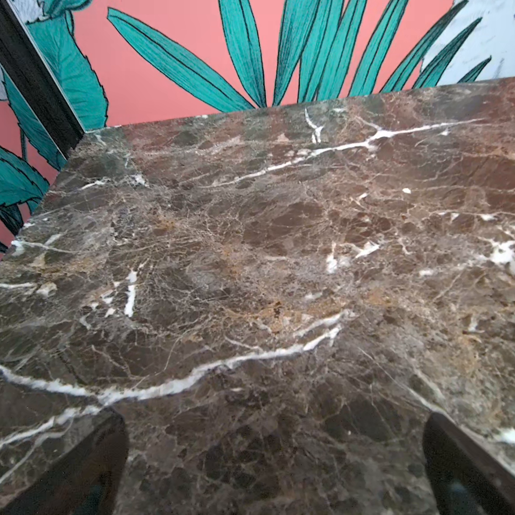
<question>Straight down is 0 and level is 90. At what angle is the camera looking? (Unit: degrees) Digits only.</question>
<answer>41</answer>
